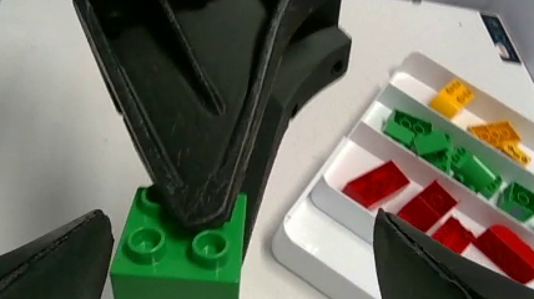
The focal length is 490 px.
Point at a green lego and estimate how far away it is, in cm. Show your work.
Pixel: (175, 274)
Opposite edges: (117, 249), (242, 260)
Span in the image = √((242 - 117)² + (260 - 249)²) = 125 px
True span ≈ 3.2 cm
Depth = focal length × true span / span in the image = 490 × 3.2 / 125 = 12.5 cm
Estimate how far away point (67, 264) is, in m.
0.118
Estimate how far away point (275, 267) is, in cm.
43.3
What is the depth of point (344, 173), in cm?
50.6
